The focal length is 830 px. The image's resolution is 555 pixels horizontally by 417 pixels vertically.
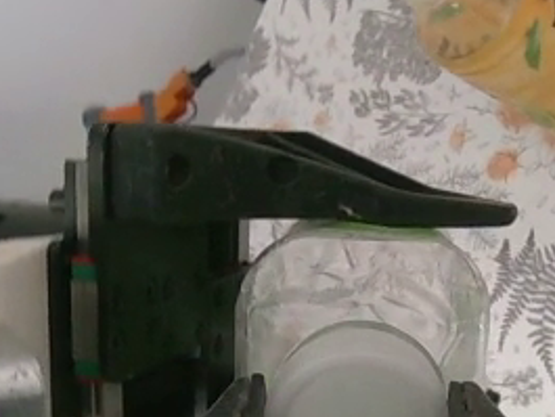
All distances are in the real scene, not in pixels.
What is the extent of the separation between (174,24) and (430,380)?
720 millimetres

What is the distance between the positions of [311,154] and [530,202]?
1.004 feet

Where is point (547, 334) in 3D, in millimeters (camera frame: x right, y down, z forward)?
(159, 74, 469)

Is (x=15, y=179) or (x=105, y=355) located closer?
(x=105, y=355)

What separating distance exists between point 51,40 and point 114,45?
58 millimetres

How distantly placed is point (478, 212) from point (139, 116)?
63.2 centimetres

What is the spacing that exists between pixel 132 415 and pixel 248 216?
6.1 cm

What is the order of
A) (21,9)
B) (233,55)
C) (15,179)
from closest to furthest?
(21,9) → (15,179) → (233,55)

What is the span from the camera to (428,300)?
0.581ft

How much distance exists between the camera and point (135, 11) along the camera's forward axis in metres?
0.79

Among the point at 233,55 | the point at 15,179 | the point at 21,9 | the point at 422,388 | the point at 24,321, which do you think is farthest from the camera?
the point at 233,55

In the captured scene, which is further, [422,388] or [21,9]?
[21,9]

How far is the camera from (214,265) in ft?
0.79

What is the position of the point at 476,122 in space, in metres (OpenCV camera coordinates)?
(0.134, -0.058, 0.552)

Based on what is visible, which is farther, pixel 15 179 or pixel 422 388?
pixel 15 179

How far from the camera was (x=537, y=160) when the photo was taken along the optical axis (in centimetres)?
50.7

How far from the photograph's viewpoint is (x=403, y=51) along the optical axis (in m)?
0.62

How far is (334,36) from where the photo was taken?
69.3 centimetres

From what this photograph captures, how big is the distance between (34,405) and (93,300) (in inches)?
1.97

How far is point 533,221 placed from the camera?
0.50m

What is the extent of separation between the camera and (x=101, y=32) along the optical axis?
77.9cm

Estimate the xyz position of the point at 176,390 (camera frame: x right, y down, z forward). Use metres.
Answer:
(-0.028, 0.051, 0.229)

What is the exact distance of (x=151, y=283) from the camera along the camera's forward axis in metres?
0.21
